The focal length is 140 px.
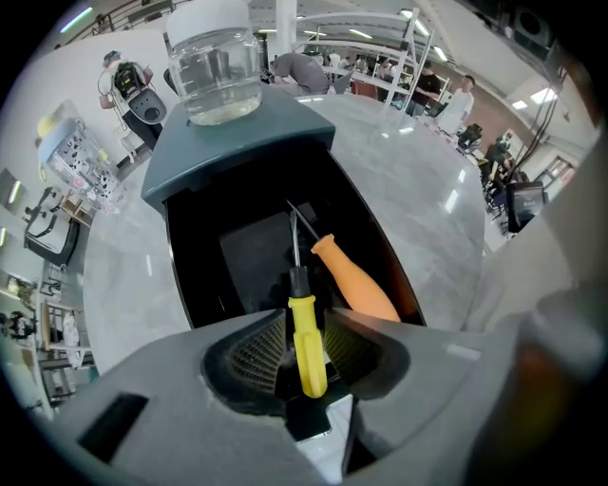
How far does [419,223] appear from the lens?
178 mm

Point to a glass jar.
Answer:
[214,67]

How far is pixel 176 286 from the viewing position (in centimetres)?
13.1

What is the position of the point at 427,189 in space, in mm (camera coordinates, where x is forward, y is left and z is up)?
(211, -230, 93)

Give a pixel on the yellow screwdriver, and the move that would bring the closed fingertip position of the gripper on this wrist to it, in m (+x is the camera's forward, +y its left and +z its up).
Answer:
(309, 353), offset (-0.012, 0.004, -0.040)

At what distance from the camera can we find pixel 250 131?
8.7 cm

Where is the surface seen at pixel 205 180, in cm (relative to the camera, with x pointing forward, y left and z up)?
(8.4, 6.8, 4.1)

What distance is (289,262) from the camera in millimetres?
153

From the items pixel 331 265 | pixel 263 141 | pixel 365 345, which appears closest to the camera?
pixel 365 345

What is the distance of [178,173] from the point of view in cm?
6.9

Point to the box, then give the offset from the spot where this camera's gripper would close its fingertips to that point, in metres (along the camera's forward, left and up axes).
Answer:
(175, 237), offset (-0.035, 0.092, 0.054)

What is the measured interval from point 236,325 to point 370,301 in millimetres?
92

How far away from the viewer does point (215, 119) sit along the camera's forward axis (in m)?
0.088

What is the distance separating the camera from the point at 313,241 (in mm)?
161

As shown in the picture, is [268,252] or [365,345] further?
[268,252]

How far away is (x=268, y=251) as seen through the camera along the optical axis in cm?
15.6

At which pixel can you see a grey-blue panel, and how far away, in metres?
(237, 132), 0.086 metres

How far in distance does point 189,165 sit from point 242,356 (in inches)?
4.52

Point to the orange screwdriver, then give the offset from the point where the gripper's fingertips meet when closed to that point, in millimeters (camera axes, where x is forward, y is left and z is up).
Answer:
[357, 284], offset (-10, -32, 20)

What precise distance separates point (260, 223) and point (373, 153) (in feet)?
0.832

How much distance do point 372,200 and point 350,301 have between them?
0.491 ft

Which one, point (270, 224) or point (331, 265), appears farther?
point (270, 224)
